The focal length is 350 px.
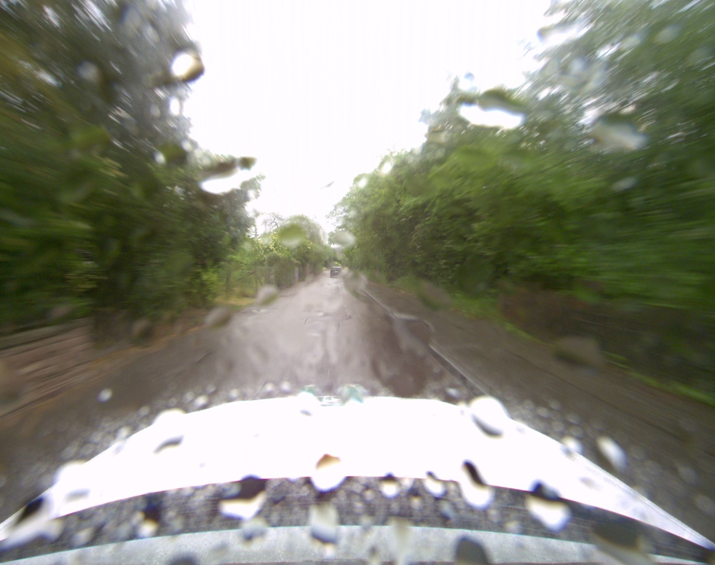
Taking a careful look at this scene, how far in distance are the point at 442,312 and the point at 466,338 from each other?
330 cm

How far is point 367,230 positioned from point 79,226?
21.7 meters

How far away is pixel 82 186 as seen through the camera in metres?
4.07

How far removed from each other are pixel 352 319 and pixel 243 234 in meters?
5.38

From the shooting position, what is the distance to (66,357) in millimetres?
4048

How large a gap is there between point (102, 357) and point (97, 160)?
2.96m

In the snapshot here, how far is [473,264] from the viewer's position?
33.0 ft

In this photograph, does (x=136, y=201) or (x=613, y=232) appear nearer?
(x=136, y=201)

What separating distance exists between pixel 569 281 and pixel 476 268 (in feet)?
13.1

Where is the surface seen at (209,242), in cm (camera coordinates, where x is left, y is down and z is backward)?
(459, -122, -1031)

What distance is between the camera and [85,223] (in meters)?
3.94

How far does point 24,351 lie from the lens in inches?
137

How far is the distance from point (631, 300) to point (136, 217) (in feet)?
23.5

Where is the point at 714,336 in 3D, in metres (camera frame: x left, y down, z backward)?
(-3.14, 0.46, -3.44)

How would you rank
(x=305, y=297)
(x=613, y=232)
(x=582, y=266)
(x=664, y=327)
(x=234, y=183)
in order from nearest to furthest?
(x=664, y=327) < (x=582, y=266) < (x=613, y=232) < (x=234, y=183) < (x=305, y=297)

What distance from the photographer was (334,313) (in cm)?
1092

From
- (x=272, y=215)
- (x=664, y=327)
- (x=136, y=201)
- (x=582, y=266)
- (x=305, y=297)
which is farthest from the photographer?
(x=272, y=215)

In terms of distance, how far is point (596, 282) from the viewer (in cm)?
490

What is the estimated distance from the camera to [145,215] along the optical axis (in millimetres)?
6814

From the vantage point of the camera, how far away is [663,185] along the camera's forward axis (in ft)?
18.6

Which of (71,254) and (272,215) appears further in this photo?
(272,215)

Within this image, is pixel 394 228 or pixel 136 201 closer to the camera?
pixel 136 201

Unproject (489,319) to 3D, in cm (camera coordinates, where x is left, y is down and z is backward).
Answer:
(-277, 77, -784)
